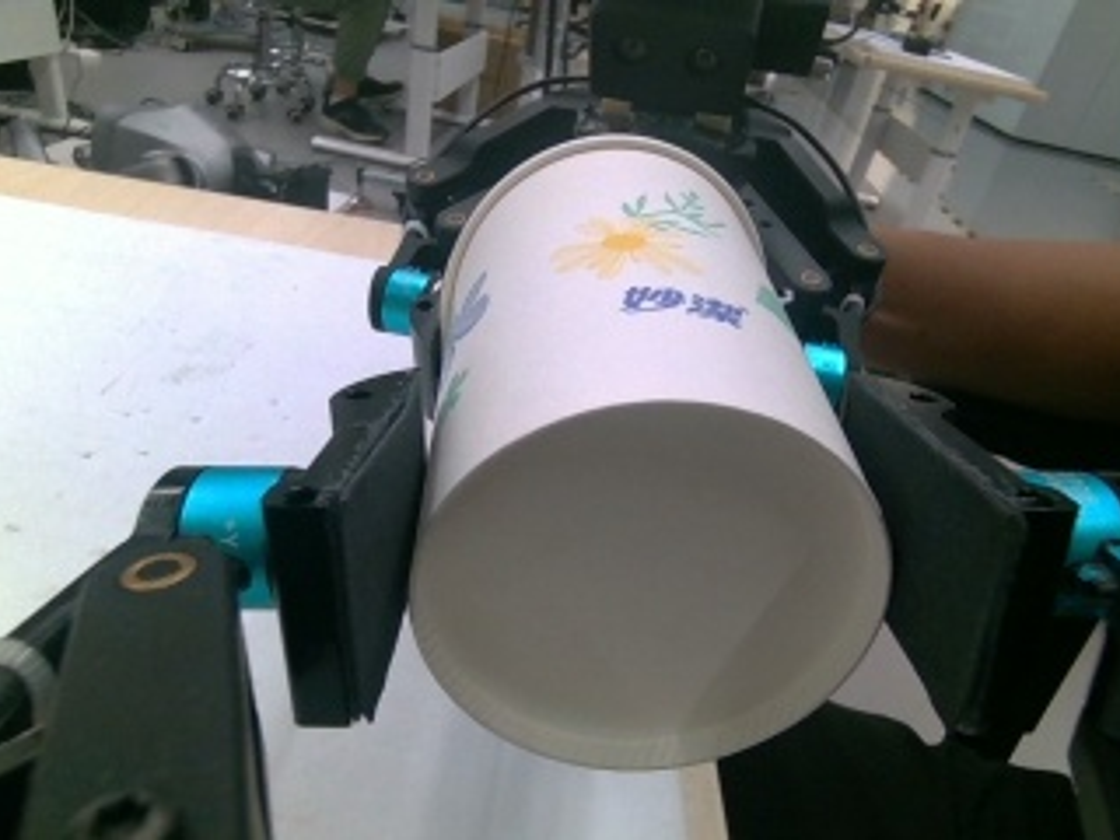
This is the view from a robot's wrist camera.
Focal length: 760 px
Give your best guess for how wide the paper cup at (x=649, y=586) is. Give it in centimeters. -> 4.9 centimeters.
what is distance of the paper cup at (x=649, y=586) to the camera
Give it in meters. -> 0.084 meters.
